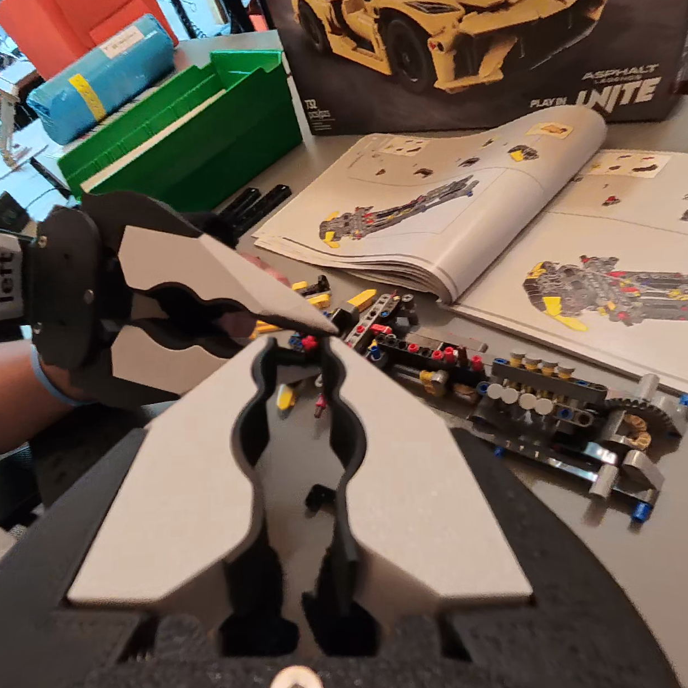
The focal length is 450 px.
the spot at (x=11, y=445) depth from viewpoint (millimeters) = 351
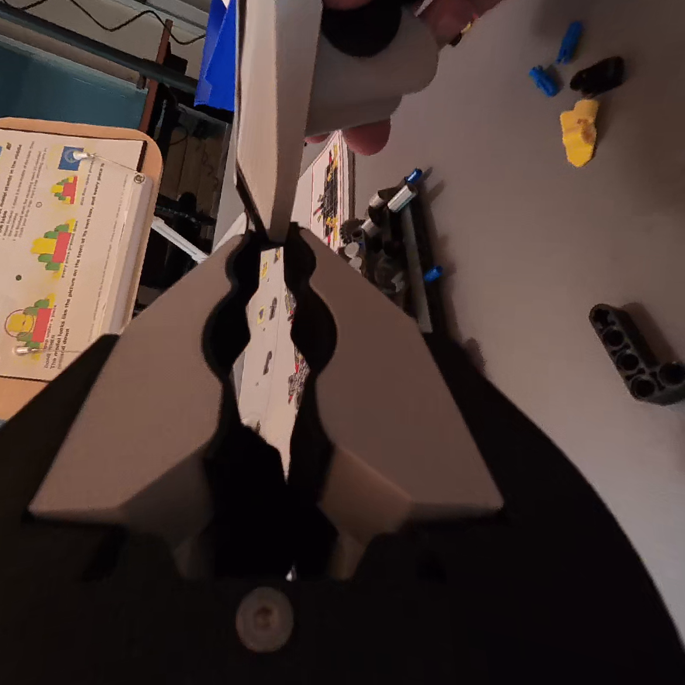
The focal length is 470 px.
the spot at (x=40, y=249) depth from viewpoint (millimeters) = 456
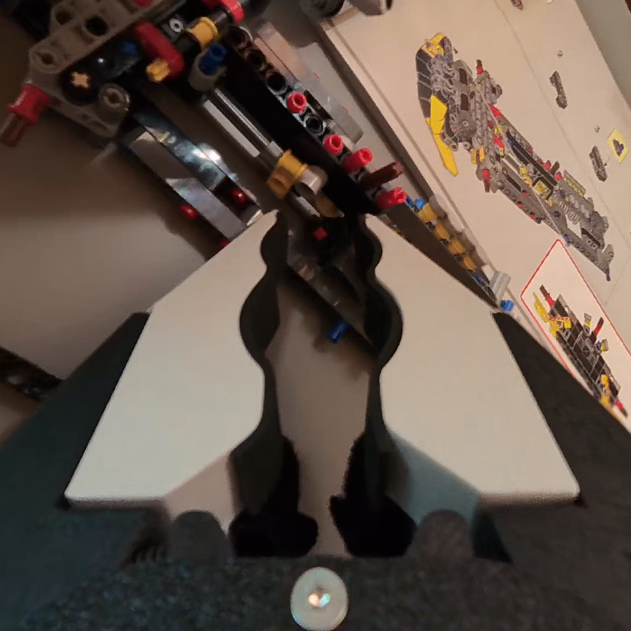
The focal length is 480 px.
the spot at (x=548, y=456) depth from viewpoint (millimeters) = 69
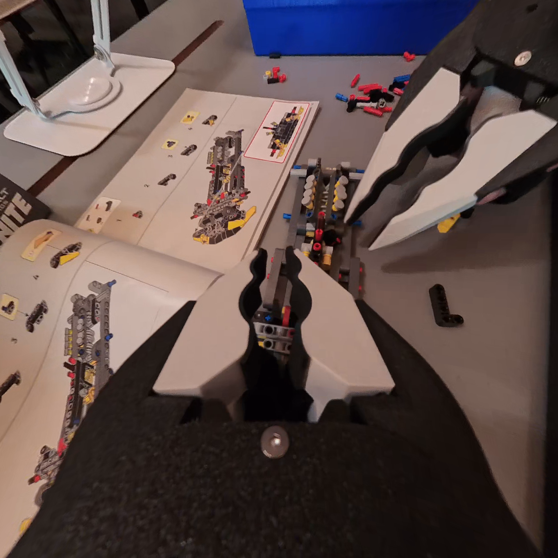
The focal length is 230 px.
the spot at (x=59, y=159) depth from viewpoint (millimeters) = 296
